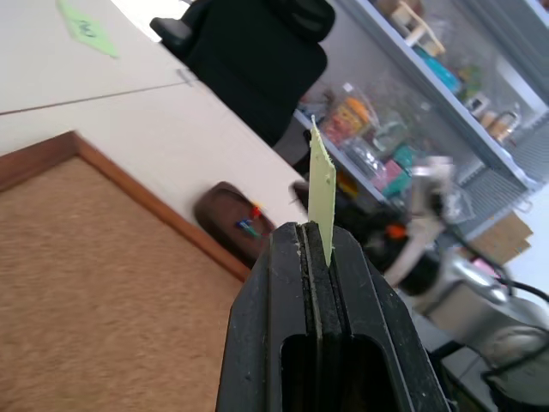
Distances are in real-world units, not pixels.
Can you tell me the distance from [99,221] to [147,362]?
9.2cm

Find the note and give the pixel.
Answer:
[322, 193]

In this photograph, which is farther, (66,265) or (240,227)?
(240,227)

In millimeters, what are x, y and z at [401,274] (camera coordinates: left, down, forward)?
(-101, 53, 268)

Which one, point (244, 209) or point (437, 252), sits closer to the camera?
point (437, 252)

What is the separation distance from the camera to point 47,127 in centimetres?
24.5

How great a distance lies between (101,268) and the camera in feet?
0.62

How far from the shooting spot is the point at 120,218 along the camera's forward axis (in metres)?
0.23

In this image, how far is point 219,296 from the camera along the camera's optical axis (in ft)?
0.81

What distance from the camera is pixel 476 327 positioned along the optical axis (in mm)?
267

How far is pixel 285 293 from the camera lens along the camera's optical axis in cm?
6.4

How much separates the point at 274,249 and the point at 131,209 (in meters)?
0.20

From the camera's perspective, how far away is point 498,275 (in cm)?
30.5

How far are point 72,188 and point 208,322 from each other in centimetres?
12.3

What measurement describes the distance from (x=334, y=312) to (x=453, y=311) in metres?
0.26

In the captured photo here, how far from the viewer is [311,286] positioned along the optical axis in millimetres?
67

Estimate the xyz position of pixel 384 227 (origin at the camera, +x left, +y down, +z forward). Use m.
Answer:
(-0.086, 0.015, 0.265)

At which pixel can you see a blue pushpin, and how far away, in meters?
(248,225), 0.347 meters

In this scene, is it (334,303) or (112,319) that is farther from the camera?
(112,319)
